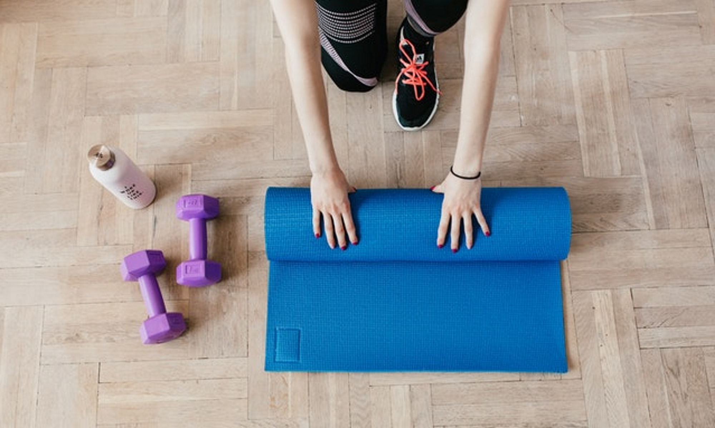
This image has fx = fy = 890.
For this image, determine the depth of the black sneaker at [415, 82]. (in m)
Roughly 1.88 m.

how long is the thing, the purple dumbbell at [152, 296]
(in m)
Roughly 0.19 m.

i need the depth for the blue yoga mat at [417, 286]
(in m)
Roughly 1.80 m.

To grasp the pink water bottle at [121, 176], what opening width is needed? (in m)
Roughly 0.07 m.

